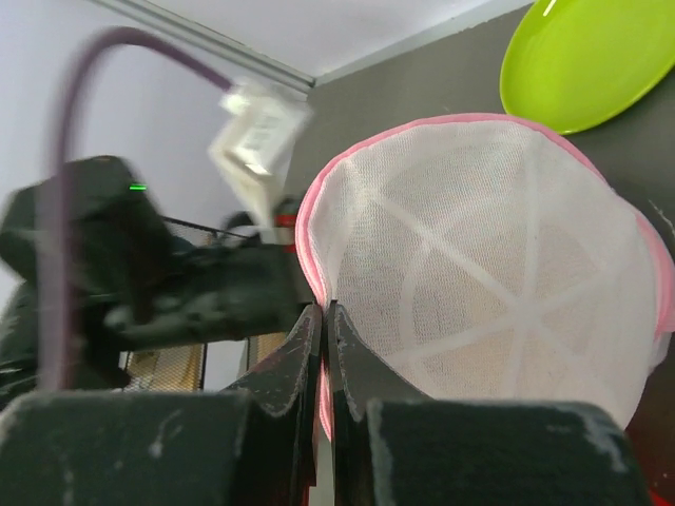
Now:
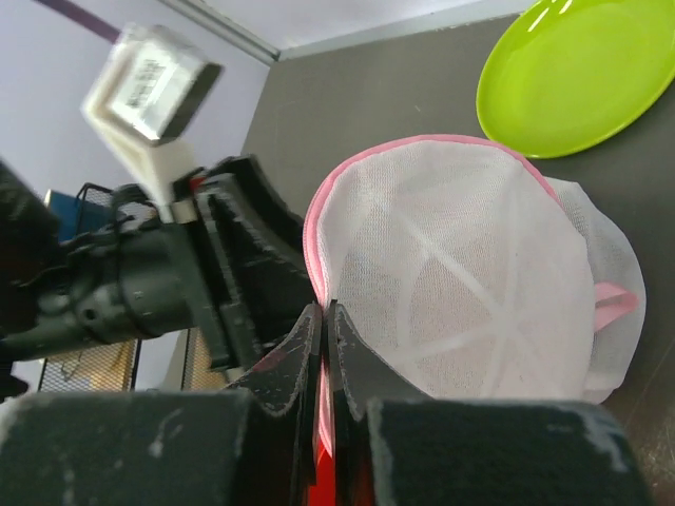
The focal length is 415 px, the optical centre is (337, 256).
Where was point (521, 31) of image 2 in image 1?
[537, 15]
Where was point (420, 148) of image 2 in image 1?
moved
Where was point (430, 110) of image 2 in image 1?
[458, 107]
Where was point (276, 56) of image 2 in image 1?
[312, 83]
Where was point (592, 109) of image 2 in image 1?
[616, 76]
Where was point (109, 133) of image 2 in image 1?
moved
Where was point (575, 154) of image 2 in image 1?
[604, 123]
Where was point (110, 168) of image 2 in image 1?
[171, 202]
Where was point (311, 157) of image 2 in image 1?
hidden
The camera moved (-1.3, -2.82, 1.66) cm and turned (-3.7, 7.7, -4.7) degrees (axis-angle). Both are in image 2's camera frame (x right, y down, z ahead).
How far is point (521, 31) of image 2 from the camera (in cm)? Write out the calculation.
Same point in image 1: (537, 15)
Lens distortion: small
Without the rotation = (537, 15) rotated by (3.7, -7.7, 4.7) degrees = (498, 8)
Shift in x = 498 − 521 = -23 px
Pixels from centre = 498 − 337 = 161 px
Depth = (focal length × move right − pixels from centre × move ahead) / shift = (415 × (-1.3) − 161 × 1.66) / (-23) = (-539.5 − 267.26) / (-23) = -806.76 / (-23) = 35.1 cm
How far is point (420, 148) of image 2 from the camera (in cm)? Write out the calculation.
Same point in image 1: it moved, so can't triangulate
Depth by eye ≈ 16.1 cm
